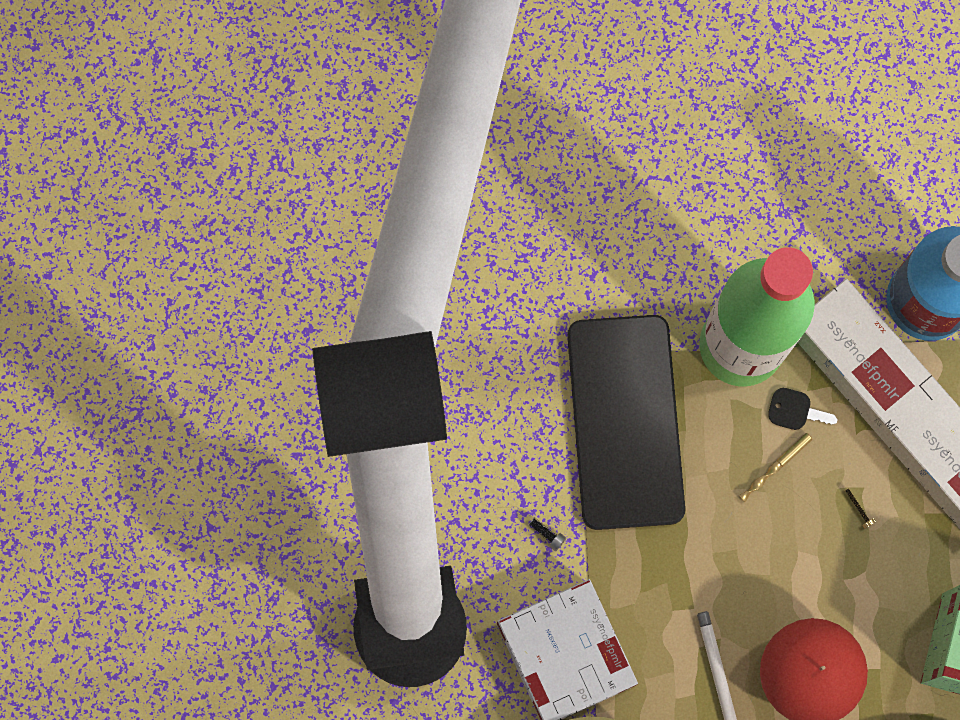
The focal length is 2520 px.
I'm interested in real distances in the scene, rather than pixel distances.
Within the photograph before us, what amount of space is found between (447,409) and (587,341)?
108 mm

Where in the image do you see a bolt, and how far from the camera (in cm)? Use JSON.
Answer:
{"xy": [548, 534], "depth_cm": 172.7}

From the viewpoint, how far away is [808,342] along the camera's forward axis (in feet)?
5.699

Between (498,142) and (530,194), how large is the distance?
0.145ft

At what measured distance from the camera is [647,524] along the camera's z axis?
172.9 centimetres

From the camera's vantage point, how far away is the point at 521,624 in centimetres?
169.4

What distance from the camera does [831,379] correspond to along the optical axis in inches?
69.03

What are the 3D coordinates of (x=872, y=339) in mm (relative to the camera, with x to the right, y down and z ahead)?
(269, -14, 1726)

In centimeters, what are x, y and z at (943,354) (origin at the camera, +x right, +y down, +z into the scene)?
(32.5, -0.4, 176.3)

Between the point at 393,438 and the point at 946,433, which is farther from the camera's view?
the point at 946,433

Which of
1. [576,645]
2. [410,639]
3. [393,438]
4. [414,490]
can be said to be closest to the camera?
[393,438]

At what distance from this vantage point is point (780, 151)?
5.872ft

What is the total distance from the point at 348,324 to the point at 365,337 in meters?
0.443

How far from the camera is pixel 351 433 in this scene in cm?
129.5

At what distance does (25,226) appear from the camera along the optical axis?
1.769m

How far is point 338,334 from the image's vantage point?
175.9cm

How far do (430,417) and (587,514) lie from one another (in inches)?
17.78

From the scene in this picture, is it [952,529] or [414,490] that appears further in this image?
[952,529]
